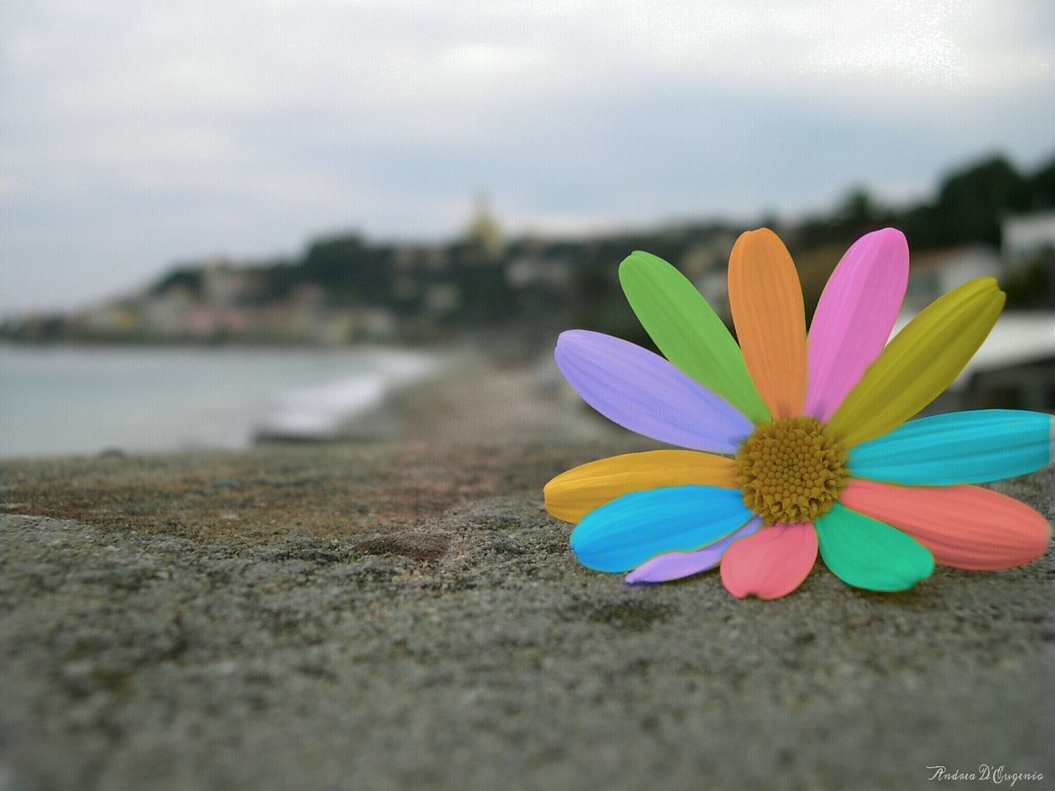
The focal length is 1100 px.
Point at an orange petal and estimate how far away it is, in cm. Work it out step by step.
Location: (633, 478)
Edge pixels: (545, 494), (732, 461)
Span in the image = √((732 - 545)² + (494 - 461)²) = 190 px
Physical span ≈ 2.1 cm
Distance from the camera = focal length × physical span / span in the image = 1100 × 2.1 / 190 = 12.2 cm
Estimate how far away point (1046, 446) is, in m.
0.109
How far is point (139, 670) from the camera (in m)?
0.093
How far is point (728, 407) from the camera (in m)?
0.124
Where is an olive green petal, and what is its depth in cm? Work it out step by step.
Location: (918, 362)
Edge pixels: (836, 440), (996, 283)
Span in the image = √((996 - 836)² + (440 - 283)²) = 224 px
Physical span ≈ 2.4 cm
Distance from the camera = focal length × physical span / span in the image = 1100 × 2.4 / 224 = 11.8 cm
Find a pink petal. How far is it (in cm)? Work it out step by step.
Location: (855, 316)
Edge pixels: (814, 415), (893, 228)
Span in the image = √((893 - 814)² + (415 - 228)²) = 203 px
Physical span ≈ 2.2 cm
Distance from the camera = focal length × physical span / span in the image = 1100 × 2.2 / 203 = 11.9 cm
